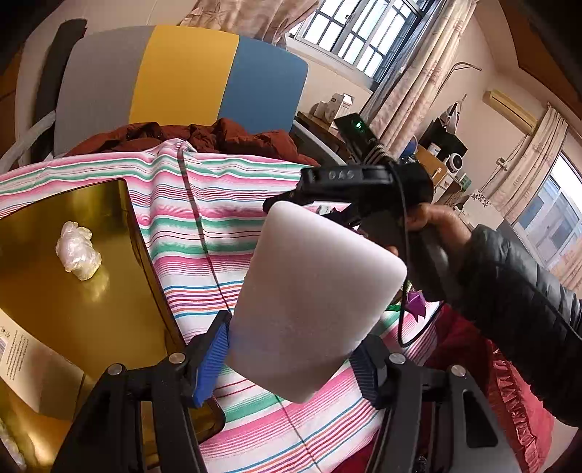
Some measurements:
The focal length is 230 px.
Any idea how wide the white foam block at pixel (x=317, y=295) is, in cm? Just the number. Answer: 6
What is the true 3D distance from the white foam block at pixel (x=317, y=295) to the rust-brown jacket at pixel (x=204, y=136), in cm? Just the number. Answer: 78
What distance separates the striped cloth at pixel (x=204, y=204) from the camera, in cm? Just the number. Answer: 31
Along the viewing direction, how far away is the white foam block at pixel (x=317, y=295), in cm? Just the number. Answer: 9
